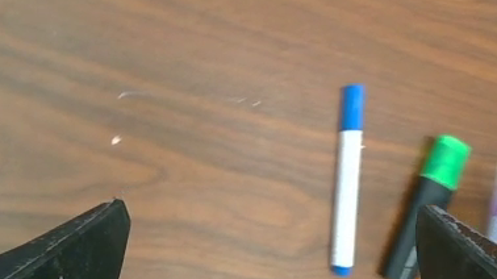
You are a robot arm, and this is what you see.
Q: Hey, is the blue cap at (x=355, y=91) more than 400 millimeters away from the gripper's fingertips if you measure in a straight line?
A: No.
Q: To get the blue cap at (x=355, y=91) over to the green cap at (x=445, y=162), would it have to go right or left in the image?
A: Right.
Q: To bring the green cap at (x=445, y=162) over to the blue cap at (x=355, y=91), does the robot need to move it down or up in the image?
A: Up.
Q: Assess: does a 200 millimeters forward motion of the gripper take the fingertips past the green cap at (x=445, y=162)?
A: Yes.
